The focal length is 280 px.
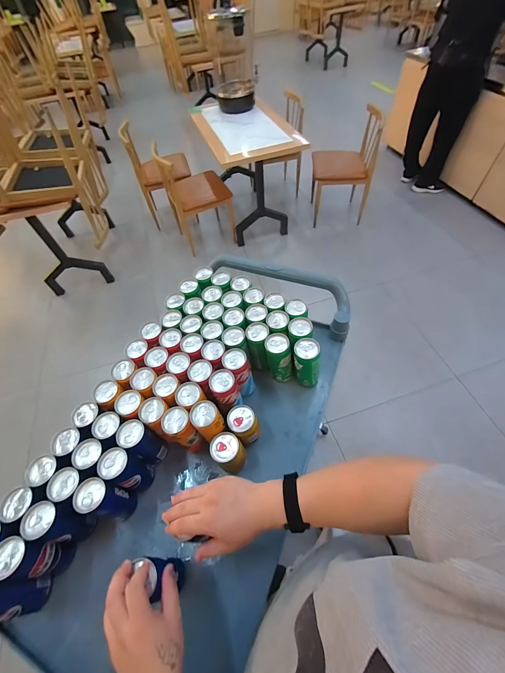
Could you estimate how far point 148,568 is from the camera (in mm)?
407

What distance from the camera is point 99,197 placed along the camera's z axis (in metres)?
2.130

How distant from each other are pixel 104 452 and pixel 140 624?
0.258m

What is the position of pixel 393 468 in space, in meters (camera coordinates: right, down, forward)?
(0.176, 0.164, 0.348)

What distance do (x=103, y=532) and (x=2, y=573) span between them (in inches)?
6.39

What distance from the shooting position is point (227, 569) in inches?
20.17

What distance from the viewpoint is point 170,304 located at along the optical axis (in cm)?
75.1

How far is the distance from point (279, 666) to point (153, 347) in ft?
1.835

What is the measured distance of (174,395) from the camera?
0.581 meters

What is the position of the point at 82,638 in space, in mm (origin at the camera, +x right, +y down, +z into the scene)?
(-294, 523, 483)

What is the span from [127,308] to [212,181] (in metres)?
1.203

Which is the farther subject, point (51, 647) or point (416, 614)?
point (51, 647)

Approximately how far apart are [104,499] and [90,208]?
180.2cm

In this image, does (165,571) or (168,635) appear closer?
(168,635)

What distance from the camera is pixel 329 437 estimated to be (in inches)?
58.81

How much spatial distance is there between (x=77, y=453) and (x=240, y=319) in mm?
430

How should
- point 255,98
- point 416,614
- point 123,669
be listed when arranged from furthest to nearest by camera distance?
point 255,98, point 123,669, point 416,614

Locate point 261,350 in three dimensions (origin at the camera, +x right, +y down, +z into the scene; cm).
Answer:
(2.0, 3.3, 64.8)

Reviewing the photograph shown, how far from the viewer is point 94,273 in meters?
2.157

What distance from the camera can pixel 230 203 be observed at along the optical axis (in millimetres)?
2200

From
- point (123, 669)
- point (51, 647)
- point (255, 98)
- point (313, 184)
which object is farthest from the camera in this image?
point (313, 184)

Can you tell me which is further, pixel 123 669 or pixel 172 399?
pixel 172 399

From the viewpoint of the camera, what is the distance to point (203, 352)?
2.118 ft
